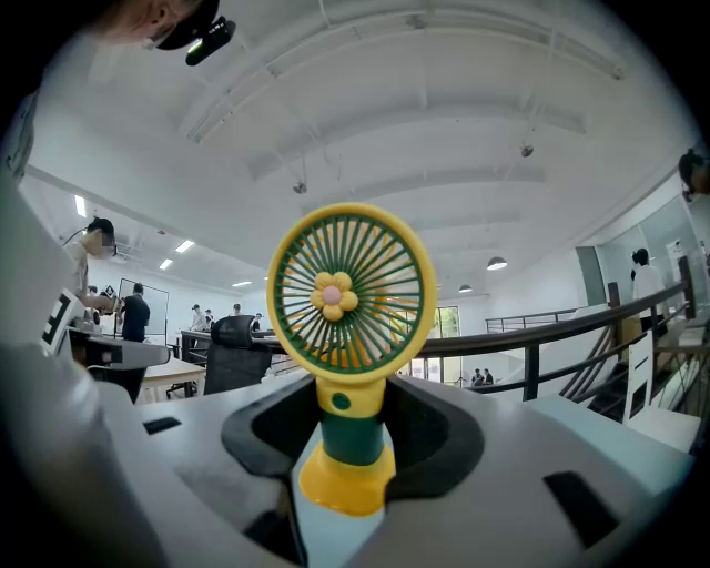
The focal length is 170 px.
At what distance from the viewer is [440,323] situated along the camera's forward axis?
20.118 ft

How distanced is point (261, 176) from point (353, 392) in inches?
131.63

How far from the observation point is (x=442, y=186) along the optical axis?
9.066ft

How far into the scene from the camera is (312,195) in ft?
10.258

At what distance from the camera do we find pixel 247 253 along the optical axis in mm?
2563

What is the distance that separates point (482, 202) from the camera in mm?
3076

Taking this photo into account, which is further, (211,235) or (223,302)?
(223,302)

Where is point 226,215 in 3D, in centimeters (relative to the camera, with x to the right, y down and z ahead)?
(-194.2, -114.5, 207.8)

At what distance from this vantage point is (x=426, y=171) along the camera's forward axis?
2.575 metres

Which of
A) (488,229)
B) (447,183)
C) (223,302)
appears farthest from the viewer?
(223,302)

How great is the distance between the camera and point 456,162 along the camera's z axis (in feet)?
7.492

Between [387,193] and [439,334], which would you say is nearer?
[387,193]

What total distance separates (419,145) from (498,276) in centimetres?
519.6

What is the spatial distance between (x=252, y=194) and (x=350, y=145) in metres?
1.822

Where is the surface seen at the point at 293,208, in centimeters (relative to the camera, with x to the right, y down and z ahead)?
(-135.6, -185.1, 341.4)

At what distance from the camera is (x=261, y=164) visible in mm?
2132

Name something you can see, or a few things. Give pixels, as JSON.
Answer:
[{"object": "fan", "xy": [348, 293]}]

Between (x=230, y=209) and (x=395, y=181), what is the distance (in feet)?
9.720
